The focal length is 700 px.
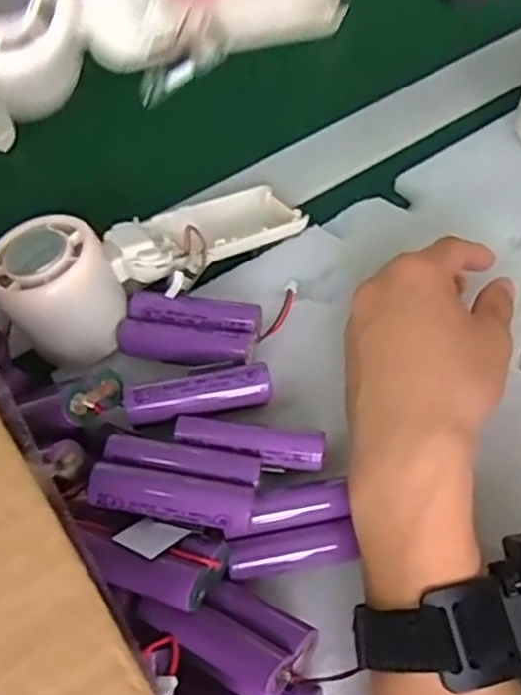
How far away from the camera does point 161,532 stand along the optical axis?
276 mm

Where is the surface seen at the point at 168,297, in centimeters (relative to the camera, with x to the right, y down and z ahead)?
(-4.6, -2.4, 35.8)

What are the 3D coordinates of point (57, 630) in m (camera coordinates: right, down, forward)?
(-0.048, 0.066, 0.160)

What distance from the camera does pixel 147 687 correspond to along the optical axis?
6.12 inches

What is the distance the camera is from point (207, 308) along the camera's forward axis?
0.352 m

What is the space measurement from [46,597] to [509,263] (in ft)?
1.021

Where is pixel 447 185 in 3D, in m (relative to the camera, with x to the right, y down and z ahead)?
(0.109, -0.093, 0.416)

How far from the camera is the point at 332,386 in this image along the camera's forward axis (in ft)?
1.155

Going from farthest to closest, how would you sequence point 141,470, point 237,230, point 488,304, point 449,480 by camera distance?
1. point 237,230
2. point 488,304
3. point 141,470
4. point 449,480

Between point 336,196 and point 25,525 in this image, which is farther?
point 336,196

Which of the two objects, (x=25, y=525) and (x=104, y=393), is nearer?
(x=25, y=525)

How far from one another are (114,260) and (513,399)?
21.0 cm

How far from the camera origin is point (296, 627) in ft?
0.863

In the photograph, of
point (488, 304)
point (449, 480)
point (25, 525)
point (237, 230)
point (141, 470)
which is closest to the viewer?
point (25, 525)

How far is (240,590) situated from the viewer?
11.09 inches

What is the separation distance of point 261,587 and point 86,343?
147 millimetres

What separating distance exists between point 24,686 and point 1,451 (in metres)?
0.060

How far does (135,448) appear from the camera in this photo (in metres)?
0.295

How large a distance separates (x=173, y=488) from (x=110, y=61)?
0.593ft

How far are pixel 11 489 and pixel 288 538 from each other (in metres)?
0.147

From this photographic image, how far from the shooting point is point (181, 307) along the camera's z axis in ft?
1.164

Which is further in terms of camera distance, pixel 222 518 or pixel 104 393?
pixel 104 393

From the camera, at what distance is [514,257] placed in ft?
1.281
